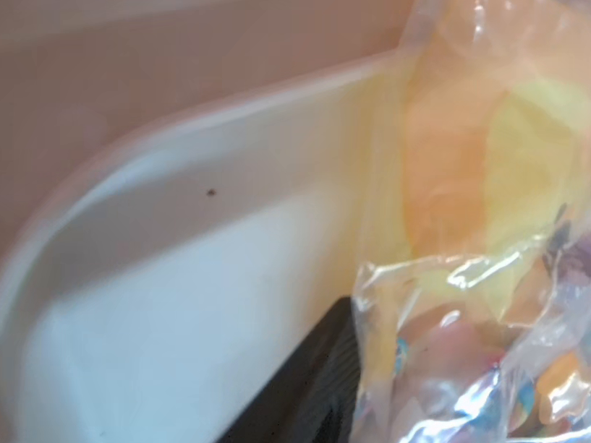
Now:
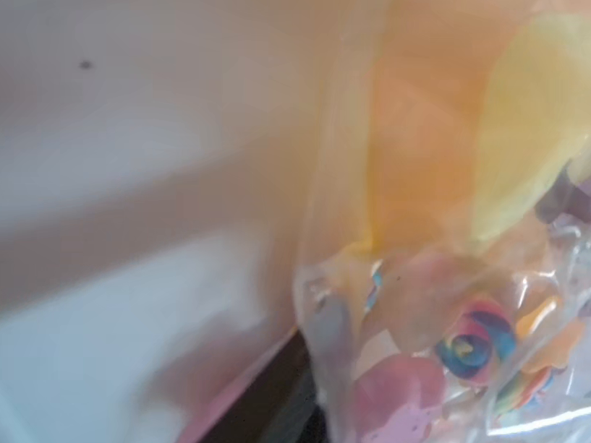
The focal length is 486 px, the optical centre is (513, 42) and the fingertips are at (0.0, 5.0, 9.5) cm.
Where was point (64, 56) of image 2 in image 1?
[198, 187]
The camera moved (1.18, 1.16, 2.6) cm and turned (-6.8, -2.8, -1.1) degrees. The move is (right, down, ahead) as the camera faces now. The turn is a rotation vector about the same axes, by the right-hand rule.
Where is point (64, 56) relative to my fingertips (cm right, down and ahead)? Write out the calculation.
In image 1: (198, 187)
Lens distortion: small
Without the rotation = (198, 187) rotated by (6.8, 2.8, 1.1) degrees = (236, 117)
Parallax in x = 236 - 64 = 172 px
Pixels from centre = 236 - 513 = -277 px
Depth = (focal length * move right - pixels from centre * move ahead) / parallax = (486 * 1.18 - (-277) * 2.6) / 172 = (573.48 - (-720.2)) / 172 = 1293.68 / 172 = 7.5 cm
Right of the camera = (x - centre x) * depth / focal length = (64 - 513) * 7.5 / 486 = -6.9 cm
Down from the camera = (y - centre y) * depth / focal length = (56 - 42) * 7.5 / 486 = 0.2 cm
From the fingertips = (right, down, depth) - fingertips = (-6.9, 0.2, 7.5) - (0.0, 5.0, 9.5) = (-6.9, -4.8, -2.0) cm
Between the fingers? no
